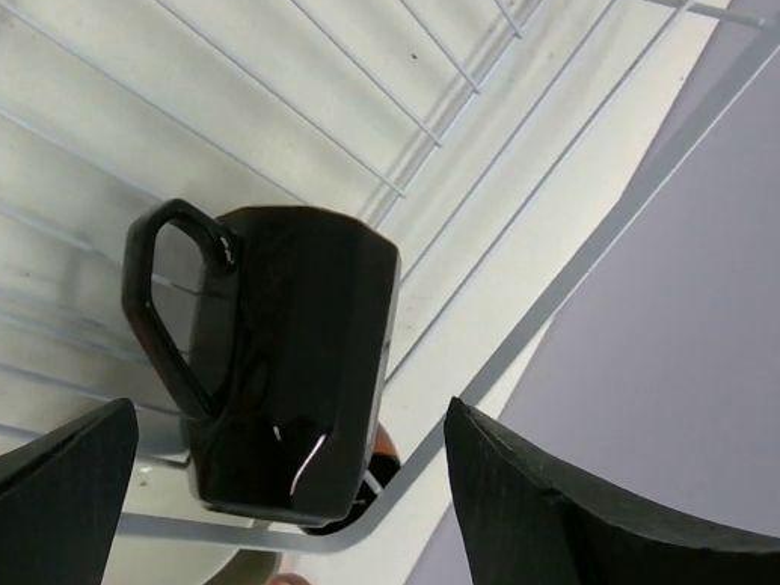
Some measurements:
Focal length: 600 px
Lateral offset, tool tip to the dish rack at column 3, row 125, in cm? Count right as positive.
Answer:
-10.9
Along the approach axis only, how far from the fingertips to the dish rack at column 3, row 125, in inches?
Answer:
4.7
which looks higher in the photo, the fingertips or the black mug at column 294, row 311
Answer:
the black mug at column 294, row 311
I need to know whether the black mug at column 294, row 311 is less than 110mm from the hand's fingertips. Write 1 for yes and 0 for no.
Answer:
1
